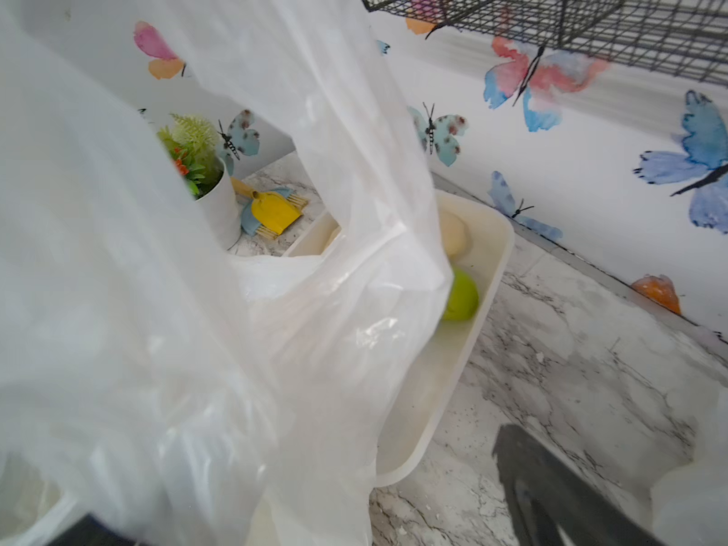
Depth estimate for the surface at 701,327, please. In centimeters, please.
approximately 40.0 centimeters
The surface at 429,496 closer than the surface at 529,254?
yes
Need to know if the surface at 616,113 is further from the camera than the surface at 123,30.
no
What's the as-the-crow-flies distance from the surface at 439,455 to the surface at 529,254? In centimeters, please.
approximately 29.7 centimeters
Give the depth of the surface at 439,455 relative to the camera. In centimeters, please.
approximately 32.3 centimeters
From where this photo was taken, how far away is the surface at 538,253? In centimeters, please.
approximately 46.8 centimeters
